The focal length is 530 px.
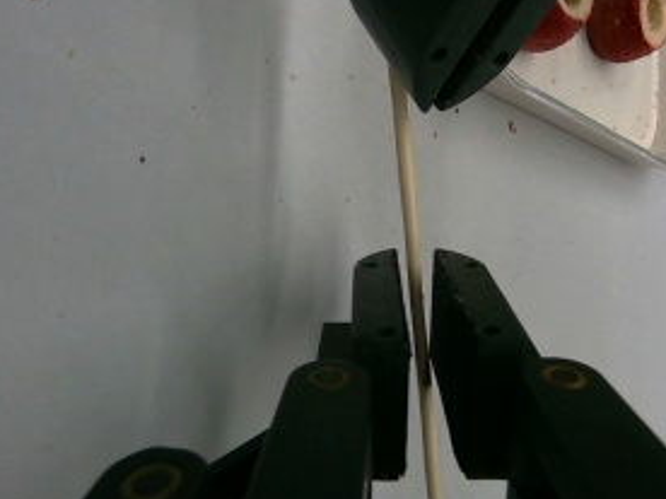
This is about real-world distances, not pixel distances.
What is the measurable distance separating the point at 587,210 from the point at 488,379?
14.1cm

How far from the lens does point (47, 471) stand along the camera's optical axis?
8.9 centimetres

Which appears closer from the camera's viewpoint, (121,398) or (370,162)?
(121,398)

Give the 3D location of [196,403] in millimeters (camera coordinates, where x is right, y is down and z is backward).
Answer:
(-26, 30, -103)

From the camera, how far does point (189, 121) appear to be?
0.105 meters

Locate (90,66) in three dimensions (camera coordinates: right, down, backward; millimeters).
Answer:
(-42, -32, -96)

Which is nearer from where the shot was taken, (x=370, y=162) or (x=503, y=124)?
(x=370, y=162)

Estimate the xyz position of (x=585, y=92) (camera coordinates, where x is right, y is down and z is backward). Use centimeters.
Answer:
(9.1, -5.6, -18.2)

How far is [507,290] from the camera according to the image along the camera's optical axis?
158 millimetres

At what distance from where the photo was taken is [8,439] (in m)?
0.086

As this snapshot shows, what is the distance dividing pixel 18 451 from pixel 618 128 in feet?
0.687

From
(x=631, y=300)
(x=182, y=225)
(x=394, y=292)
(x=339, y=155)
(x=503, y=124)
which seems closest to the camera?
(x=394, y=292)

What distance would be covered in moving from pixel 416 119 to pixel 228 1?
0.055 m

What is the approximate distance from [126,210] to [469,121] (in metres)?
0.099

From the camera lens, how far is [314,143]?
121mm

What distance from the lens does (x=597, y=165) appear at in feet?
0.627

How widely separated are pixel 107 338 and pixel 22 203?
26 mm

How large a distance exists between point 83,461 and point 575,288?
15.7cm

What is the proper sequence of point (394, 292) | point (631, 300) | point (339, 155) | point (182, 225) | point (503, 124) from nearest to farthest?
1. point (394, 292)
2. point (182, 225)
3. point (339, 155)
4. point (503, 124)
5. point (631, 300)

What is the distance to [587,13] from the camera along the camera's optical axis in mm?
149

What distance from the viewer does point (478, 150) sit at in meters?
0.153

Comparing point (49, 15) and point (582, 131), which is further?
point (582, 131)

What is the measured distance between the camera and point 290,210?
0.117 m
